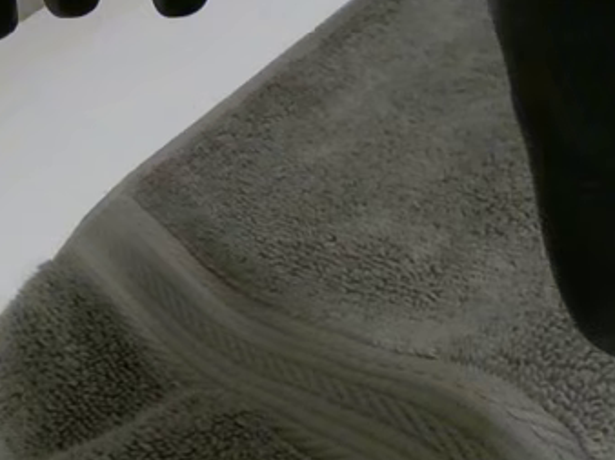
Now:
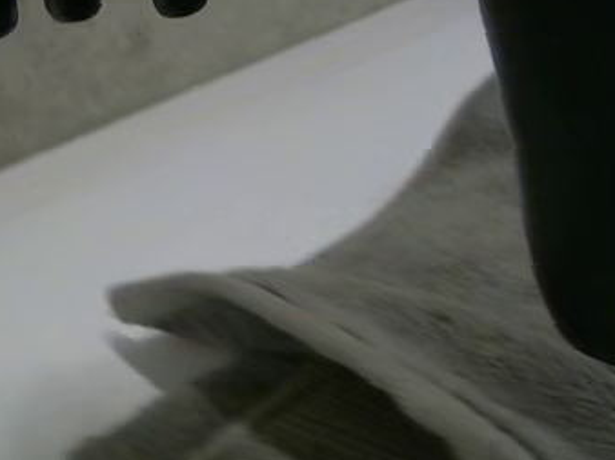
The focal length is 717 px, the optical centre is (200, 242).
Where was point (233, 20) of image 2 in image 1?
out of view
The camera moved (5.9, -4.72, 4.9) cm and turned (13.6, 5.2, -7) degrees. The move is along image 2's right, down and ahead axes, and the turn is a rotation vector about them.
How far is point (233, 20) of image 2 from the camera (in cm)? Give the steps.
In image 1: out of view, so can't triangulate
Depth ≈ 80.1 cm
